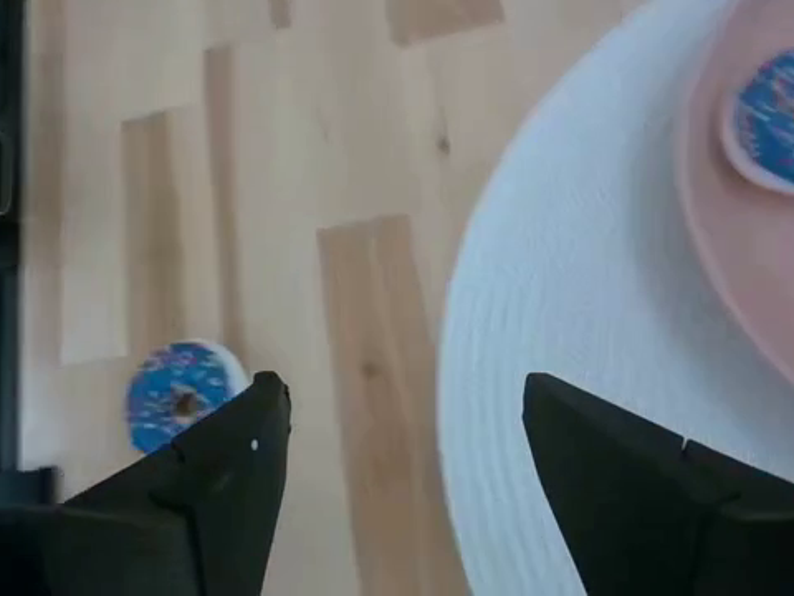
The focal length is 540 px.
1. Which edge of the photo, left or right, is the blue sprinkled mini donut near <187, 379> nearer to?
A: right B: left
B
2. When listing objects in order starting from the image's left edge, does the blue sprinkled mini donut come before or after the gripper?
A: after B: before
B
3. If the camera pans right, does the pink plate near <761, 232> leave the frame earlier or later than whatever is at the centre right now?
A: later B: earlier
A
